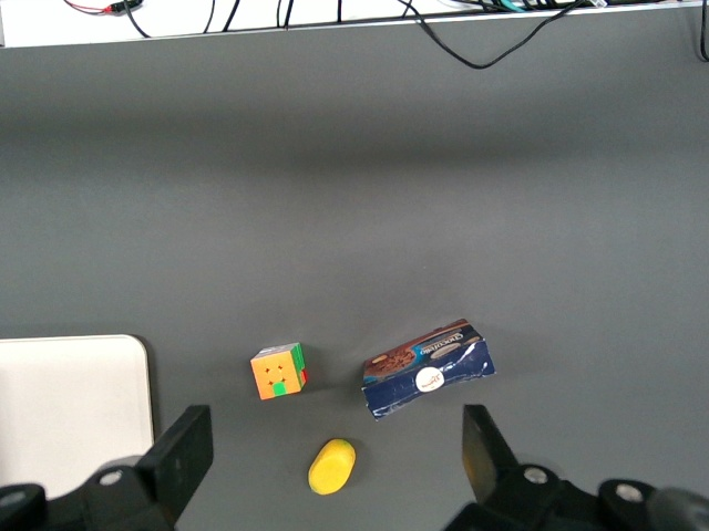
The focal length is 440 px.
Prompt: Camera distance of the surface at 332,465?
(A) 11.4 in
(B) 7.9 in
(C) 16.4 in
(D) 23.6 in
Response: (D) 23.6 in

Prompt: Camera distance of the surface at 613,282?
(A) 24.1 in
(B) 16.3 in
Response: (A) 24.1 in

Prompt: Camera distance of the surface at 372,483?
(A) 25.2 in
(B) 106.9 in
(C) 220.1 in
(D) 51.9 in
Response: (A) 25.2 in

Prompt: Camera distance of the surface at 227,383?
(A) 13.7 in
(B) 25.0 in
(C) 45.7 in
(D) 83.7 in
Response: (B) 25.0 in

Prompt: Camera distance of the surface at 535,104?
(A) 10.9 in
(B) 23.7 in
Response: (B) 23.7 in

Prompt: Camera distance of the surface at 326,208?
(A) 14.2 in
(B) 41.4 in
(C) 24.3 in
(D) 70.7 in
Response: (C) 24.3 in

